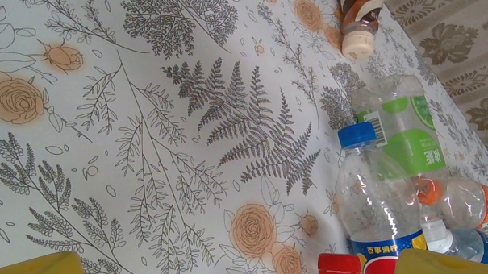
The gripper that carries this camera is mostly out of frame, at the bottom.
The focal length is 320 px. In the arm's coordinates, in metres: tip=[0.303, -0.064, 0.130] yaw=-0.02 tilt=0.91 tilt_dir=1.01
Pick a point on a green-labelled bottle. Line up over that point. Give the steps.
Green-labelled bottle: pixel (411, 129)
Where the gripper would land: (131, 255)
Error right in the image: about 0.229 m
Error up in the image: about 0.104 m
Image right, in the arm's axes = (cos(yaw), sin(yaw)) = (cos(-0.02), sin(-0.02)) = (1.000, -0.020)
Image up, in the arm's axes = (-sin(yaw), cos(yaw)) = (0.020, 1.000)
Move = error right * image right + error up * image up = 0.229 * (1.000, -0.020) + 0.104 * (0.020, 1.000) = (0.231, 0.099) m
Goal = tip + move = (0.303, -0.064) + (0.231, 0.099) = (0.534, 0.035) m
Length of the move = sqrt(0.231^2 + 0.099^2) = 0.251 m
Lined up already (within 0.02 m)? 0.251 >= 0.02, so no
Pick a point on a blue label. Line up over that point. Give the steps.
Blue label: pixel (382, 249)
Where the gripper would land: (131, 255)
Error right in the image: about 0.178 m
Error up in the image: about 0.000 m
Image right, in the arm's axes = (cos(yaw), sin(yaw)) = (cos(-0.02), sin(-0.02)) = (1.000, -0.020)
Image up, in the arm's axes = (-sin(yaw), cos(yaw)) = (0.020, 1.000)
Move = error right * image right + error up * image up = 0.178 * (1.000, -0.020) + 0.000 * (0.020, 1.000) = (0.178, -0.004) m
Goal = tip + move = (0.303, -0.064) + (0.178, -0.004) = (0.481, -0.068) m
Length of the move = sqrt(0.178^2 + (-0.004)^2) = 0.178 m
Lined up already (within 0.02 m)? 0.178 >= 0.02, so no
